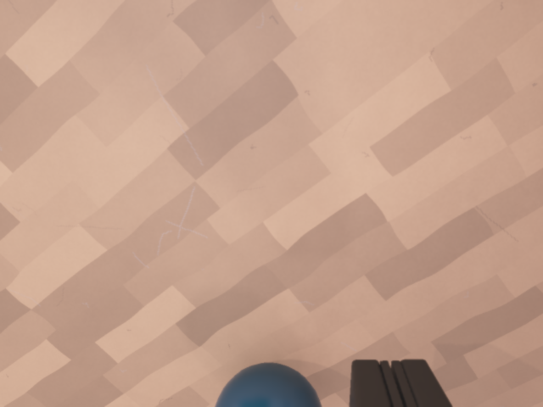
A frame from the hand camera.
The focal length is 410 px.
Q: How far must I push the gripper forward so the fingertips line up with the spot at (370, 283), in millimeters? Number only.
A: 37
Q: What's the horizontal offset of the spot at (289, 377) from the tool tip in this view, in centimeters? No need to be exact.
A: left: 3
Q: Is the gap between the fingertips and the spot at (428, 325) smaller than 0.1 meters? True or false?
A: true
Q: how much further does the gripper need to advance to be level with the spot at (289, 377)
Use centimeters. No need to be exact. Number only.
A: 2
